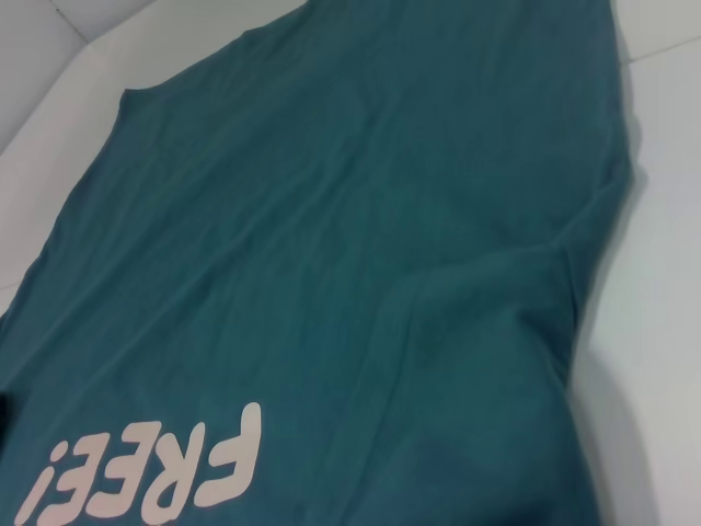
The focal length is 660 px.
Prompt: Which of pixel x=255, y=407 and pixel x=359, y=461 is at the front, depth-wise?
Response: pixel x=359, y=461

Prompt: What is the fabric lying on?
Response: It is lying on a smooth white surface with thin seam lines.

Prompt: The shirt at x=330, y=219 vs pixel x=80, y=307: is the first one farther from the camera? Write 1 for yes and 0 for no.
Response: 0

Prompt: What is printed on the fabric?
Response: The word "FREE!" is printed in pale letters, upside down in this view.

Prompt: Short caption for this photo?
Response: Teal garment laid out flat

